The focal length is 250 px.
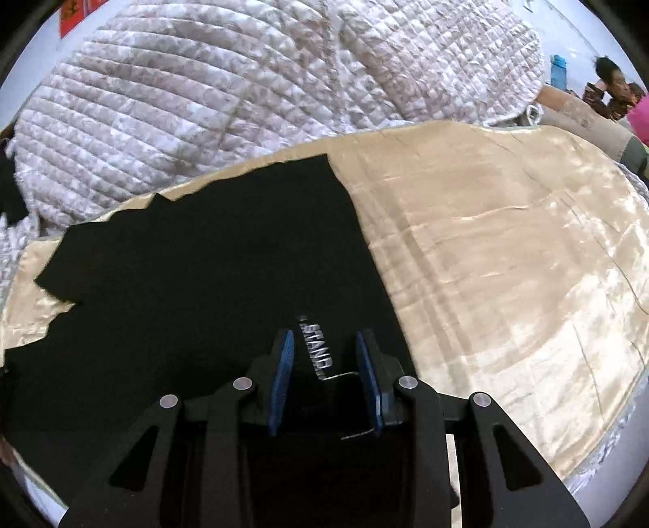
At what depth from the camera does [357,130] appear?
42.5 cm

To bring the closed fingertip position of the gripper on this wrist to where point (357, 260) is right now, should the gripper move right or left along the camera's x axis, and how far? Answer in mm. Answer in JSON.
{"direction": "right", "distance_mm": 23}

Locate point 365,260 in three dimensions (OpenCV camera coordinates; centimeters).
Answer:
(3.0, -0.9, 17.5)

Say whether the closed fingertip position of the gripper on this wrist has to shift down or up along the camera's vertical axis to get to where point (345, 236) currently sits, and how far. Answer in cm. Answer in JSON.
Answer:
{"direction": "up", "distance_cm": 6.5}

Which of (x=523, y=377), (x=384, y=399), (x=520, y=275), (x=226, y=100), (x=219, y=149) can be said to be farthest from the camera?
(x=219, y=149)

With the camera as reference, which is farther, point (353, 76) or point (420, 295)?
point (353, 76)

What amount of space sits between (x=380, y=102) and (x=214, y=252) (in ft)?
1.347

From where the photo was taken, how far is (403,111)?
40.3 centimetres

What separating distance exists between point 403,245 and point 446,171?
0.460 ft

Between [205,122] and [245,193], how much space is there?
0.217 m

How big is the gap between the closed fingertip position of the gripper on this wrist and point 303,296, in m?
0.037

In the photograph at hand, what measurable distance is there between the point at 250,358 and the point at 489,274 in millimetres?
167

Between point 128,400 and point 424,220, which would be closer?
point 128,400

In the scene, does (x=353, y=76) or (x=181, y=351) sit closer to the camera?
(x=181, y=351)

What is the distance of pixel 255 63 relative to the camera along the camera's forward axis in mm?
281

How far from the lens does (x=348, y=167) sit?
277 mm

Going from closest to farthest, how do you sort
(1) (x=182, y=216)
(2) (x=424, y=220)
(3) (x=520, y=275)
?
(3) (x=520, y=275), (2) (x=424, y=220), (1) (x=182, y=216)

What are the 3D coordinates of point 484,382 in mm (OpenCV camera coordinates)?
(86, 59, 103)

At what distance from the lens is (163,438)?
4.7 centimetres

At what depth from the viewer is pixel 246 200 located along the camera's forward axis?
0.786 ft

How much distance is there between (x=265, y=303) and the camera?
156 mm

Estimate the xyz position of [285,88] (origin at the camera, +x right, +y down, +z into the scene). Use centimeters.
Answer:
(-6.4, -31.6, 34.1)

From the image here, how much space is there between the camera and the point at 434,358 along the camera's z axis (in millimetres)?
120

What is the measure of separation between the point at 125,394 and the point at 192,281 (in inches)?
4.16

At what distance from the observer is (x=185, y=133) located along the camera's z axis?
1.089 feet

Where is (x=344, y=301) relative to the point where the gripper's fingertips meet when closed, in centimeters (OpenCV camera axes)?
(1.2, -1.9, 2.2)

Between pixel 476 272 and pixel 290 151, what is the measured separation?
308mm
